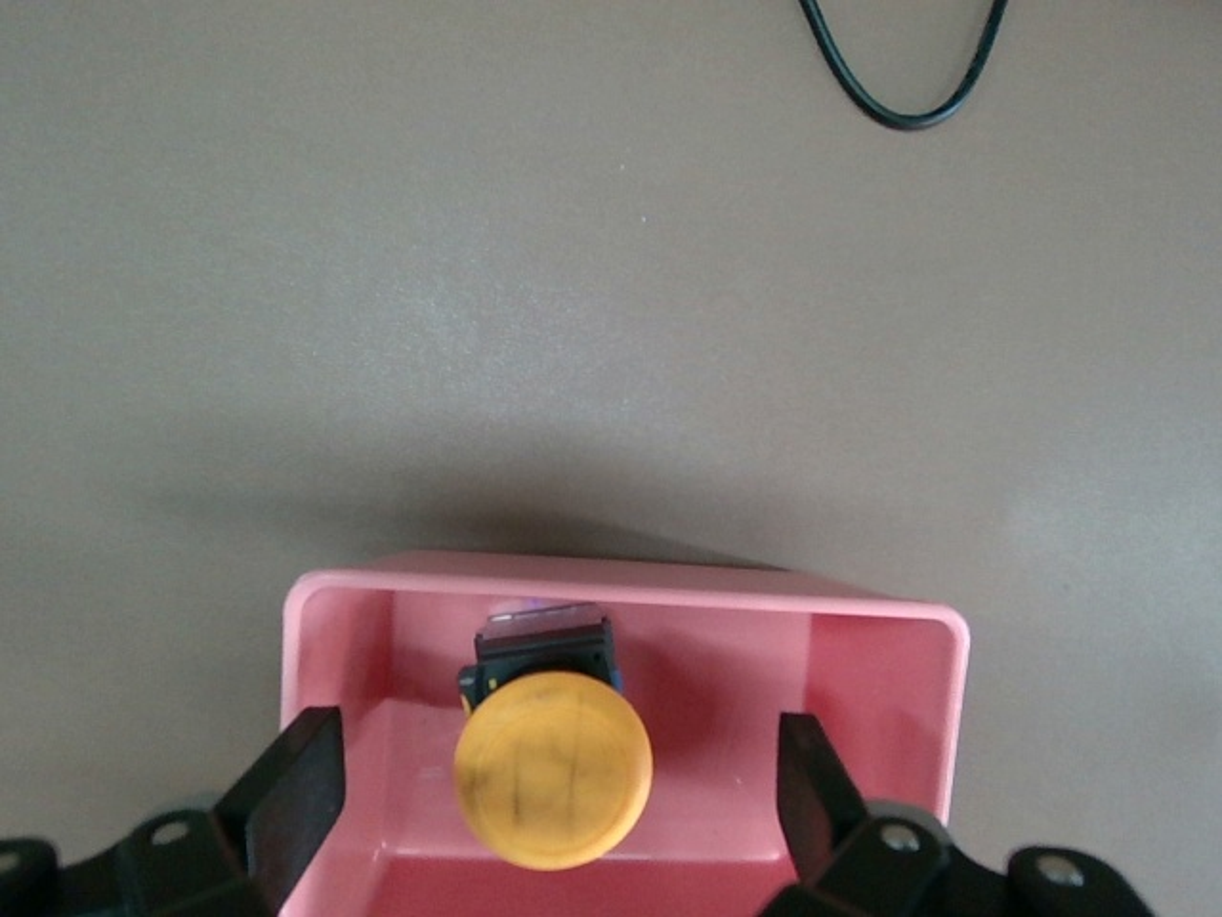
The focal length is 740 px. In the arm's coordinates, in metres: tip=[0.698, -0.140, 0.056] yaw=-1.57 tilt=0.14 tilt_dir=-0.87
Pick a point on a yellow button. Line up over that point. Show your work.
Yellow button: pixel (554, 759)
Going straight down, the gripper lands at: (567, 730)
Error right in the image: about -0.003 m
Error up in the image: about 0.003 m
Image right, in the arm's axes = (cos(yaw), sin(yaw)) = (cos(-1.57), sin(-1.57)) = (0.001, -1.000)
Image up, in the arm's axes = (-sin(yaw), cos(yaw)) = (1.000, 0.001)
Move = error right * image right + error up * image up = -0.003 * (0.001, -1.000) + 0.003 * (1.000, 0.001) = (0.003, 0.003) m
Target = tip + move = (0.698, -0.140) + (0.003, 0.003) = (0.701, -0.137) m
Length of the move = sqrt(0.003^2 + 0.003^2) = 0.004 m
Lined up to begin with (within 0.02 m)? 0.004 < 0.02, so yes
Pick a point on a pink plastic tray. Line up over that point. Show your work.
Pink plastic tray: pixel (722, 648)
Going straight down, the gripper lands at: (567, 730)
Error right in the image: about 0.051 m
Error up in the image: about 0.000 m
Image right, in the arm's axes = (cos(yaw), sin(yaw)) = (cos(-1.57), sin(-1.57)) = (0.001, -1.000)
Image up, in the arm's axes = (-sin(yaw), cos(yaw)) = (1.000, 0.001)
Move = error right * image right + error up * image up = 0.051 * (0.001, -1.000) + 0.000 * (1.000, 0.001) = (0.000, -0.051) m
Target = tip + move = (0.698, -0.140) + (0.000, -0.051) = (0.698, -0.191) m
Length of the move = sqrt(0.000^2 + (-0.051)^2) = 0.051 m
Lined up to begin with (within 0.02 m)? 0.051 >= 0.02, so no
